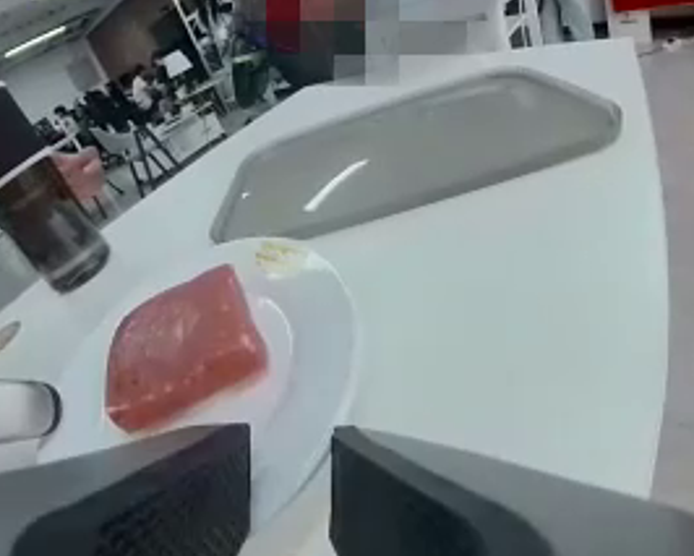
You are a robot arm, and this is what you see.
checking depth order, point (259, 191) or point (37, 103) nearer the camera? point (259, 191)
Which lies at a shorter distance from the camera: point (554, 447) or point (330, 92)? point (554, 447)
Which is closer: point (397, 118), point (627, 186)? point (627, 186)
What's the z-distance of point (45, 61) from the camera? 3959 millimeters
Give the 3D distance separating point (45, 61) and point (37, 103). 607 millimeters
